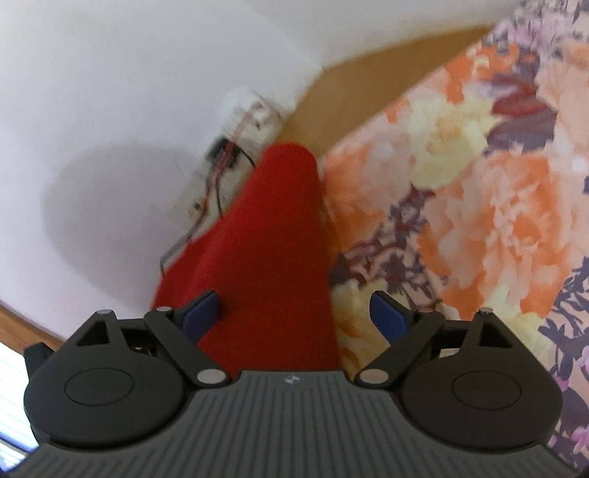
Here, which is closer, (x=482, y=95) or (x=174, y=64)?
(x=482, y=95)

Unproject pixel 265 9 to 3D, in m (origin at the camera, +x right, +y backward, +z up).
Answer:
(-0.055, -0.409, 0.430)

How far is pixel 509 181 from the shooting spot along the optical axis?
142mm

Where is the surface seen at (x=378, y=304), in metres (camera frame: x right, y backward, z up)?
(0.039, -0.121, -0.034)

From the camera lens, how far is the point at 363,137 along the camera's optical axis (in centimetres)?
28.0

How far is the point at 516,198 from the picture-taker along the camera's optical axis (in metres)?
0.134

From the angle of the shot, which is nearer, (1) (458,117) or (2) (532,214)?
(2) (532,214)

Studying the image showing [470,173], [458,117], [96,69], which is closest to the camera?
[470,173]

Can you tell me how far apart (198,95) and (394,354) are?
0.495m

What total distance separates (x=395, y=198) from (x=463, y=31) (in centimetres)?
28.0

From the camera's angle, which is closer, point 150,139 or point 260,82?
point 150,139

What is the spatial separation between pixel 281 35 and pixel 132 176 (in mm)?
397

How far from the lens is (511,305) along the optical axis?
4.51 inches

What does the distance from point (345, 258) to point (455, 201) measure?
3.86 inches

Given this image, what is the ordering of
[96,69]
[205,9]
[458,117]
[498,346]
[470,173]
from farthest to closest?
[205,9] → [96,69] → [458,117] → [470,173] → [498,346]

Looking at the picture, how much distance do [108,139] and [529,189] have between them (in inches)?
21.23

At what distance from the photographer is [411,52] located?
0.312 m

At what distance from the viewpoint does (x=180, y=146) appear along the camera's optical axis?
0.440m

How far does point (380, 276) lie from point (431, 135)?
133 millimetres

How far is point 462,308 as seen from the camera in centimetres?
13.6

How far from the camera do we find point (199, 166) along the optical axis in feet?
1.508

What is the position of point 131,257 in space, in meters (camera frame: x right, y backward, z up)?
(-0.295, -0.442, -0.049)

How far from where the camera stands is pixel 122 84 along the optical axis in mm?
355
